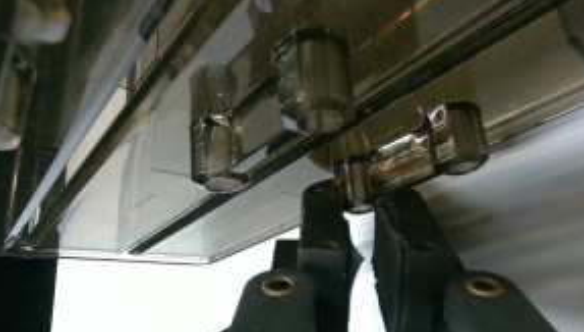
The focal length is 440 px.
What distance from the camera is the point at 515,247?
83mm

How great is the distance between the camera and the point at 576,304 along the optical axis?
0.073 meters

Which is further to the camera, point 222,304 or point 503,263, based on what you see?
point 222,304

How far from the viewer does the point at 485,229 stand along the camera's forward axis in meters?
0.089

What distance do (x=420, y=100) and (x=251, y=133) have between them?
0.027 meters

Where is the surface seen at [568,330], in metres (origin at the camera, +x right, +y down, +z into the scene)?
(0.049, 0.029, 0.073)

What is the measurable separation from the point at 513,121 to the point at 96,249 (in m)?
0.117

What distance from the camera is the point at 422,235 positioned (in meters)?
0.074

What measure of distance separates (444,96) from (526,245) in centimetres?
3.7

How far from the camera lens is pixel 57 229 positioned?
0.106 meters

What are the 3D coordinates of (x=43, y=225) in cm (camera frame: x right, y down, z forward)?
(-5.6, 1.4, 10.3)

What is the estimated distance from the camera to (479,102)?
0.070 metres

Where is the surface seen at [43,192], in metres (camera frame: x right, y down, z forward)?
(-0.048, 0.005, 0.088)

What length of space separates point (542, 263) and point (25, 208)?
103mm

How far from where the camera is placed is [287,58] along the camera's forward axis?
0.050 meters

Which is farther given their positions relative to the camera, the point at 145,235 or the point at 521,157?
the point at 145,235

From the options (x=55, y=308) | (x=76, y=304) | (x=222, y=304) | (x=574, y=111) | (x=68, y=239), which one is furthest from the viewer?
(x=55, y=308)

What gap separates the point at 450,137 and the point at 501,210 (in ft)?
0.091

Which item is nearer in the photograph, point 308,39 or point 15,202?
point 308,39

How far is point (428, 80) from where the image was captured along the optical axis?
0.063 metres

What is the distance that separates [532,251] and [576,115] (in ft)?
0.086

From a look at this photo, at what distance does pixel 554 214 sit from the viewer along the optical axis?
0.078 metres

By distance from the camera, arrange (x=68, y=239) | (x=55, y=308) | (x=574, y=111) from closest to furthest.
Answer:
(x=574, y=111), (x=68, y=239), (x=55, y=308)
